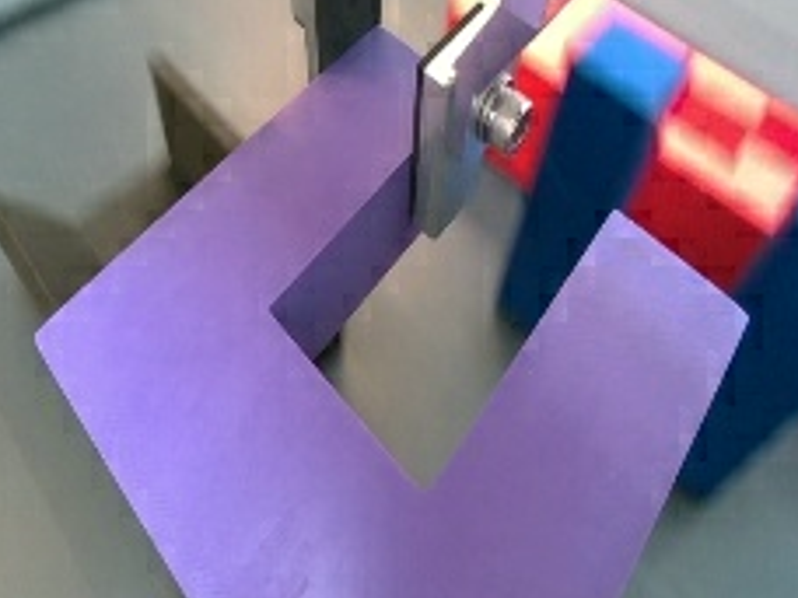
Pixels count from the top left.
Operator: I'd like to know the width of the tall blue block at 614,99. Give it in centimetres.
Robot: About 2.8 centimetres
